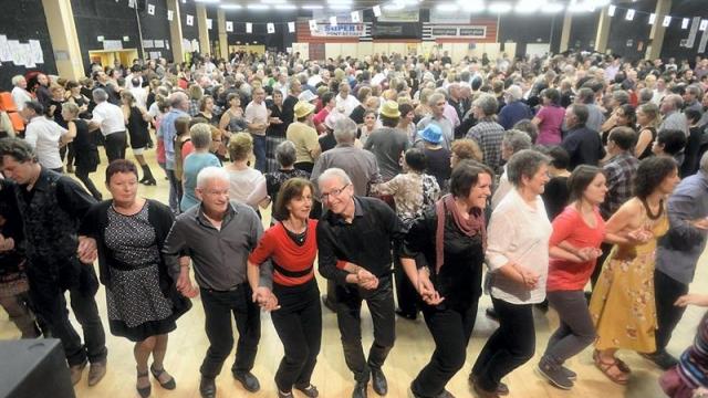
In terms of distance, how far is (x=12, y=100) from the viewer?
759cm

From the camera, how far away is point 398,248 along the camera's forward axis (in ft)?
8.13

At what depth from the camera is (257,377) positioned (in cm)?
293

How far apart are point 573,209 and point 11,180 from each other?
3212mm

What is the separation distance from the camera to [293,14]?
23812 millimetres

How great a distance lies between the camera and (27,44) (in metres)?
9.36

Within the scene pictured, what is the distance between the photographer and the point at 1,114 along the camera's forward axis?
5.81m

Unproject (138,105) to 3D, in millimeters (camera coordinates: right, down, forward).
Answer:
(-3628, -1576, 7457)

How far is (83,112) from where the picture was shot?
7.52 m

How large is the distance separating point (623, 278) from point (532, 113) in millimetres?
4013

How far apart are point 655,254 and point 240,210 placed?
247 cm

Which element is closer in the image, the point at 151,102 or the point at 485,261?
the point at 485,261

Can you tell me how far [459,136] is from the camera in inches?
251

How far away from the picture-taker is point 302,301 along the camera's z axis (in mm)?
2379

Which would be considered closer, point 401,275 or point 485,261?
point 485,261

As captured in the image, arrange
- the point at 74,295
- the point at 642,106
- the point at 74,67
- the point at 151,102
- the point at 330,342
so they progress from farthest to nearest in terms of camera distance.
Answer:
the point at 74,67 → the point at 151,102 → the point at 642,106 → the point at 330,342 → the point at 74,295

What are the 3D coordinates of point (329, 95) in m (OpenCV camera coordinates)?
(-0.34, -1.40, 5.98)

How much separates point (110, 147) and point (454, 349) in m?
5.84

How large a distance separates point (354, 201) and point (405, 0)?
15057 mm

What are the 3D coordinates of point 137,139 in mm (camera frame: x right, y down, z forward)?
(-3259, -892, 6664)

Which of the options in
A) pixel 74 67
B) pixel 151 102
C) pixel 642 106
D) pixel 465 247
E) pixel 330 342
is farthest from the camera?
pixel 74 67

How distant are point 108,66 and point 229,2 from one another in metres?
8.68

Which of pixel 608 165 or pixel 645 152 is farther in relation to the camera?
pixel 645 152
